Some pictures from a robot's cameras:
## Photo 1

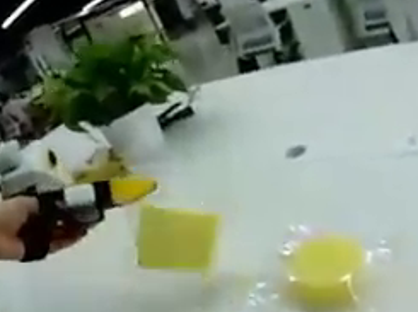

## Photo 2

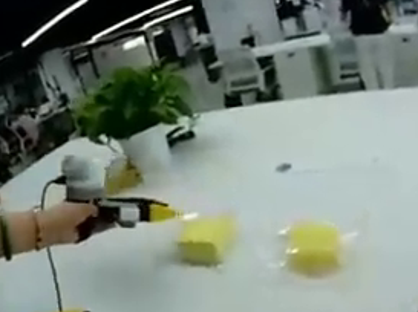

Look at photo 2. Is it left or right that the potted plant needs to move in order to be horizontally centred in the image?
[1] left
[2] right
2
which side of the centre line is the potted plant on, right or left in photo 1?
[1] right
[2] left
2
